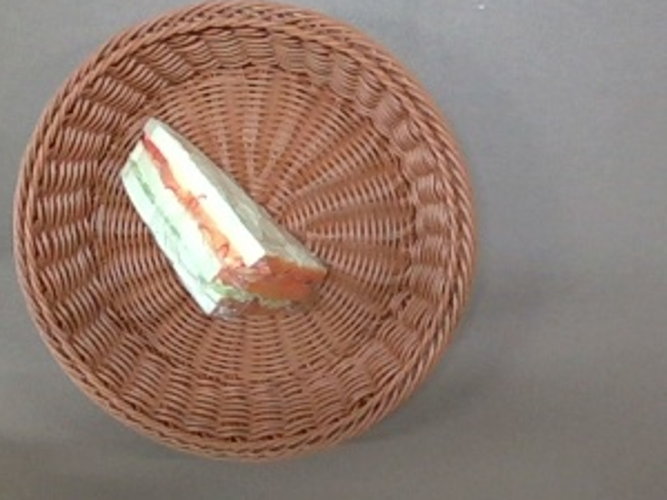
<question>Would cropping away the right half of the photo leave the sandwich in it?
Options: yes | no</question>
<answer>yes</answer>
<question>Nudging the sandwich so it sits further from the image's vertical centre line means moving it which way, right or left?
Options: left | right</question>
<answer>left</answer>
